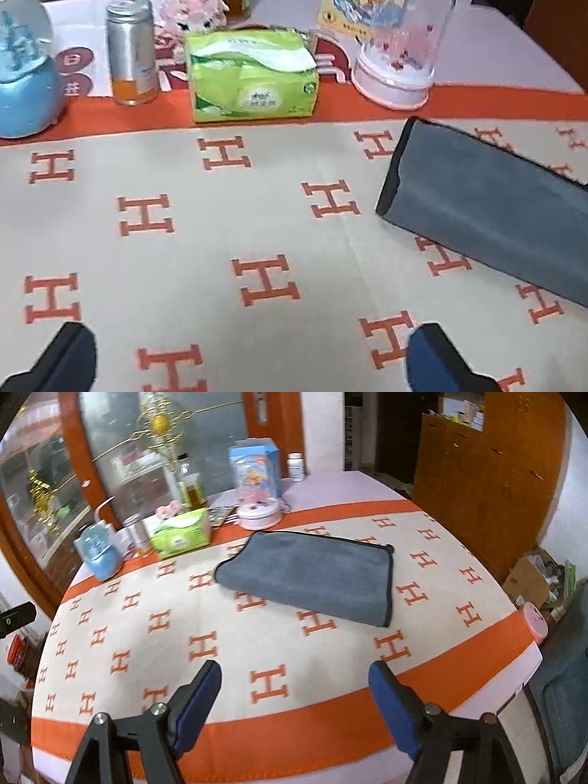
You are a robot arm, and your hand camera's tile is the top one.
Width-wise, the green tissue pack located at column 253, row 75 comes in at 136 mm.
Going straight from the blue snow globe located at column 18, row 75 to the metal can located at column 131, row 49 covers 122 mm.
